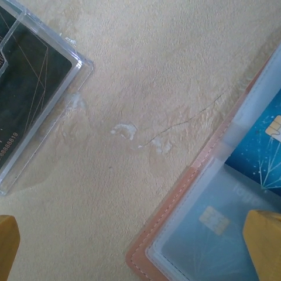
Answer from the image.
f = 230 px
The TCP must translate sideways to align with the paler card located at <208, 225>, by 35mm right.
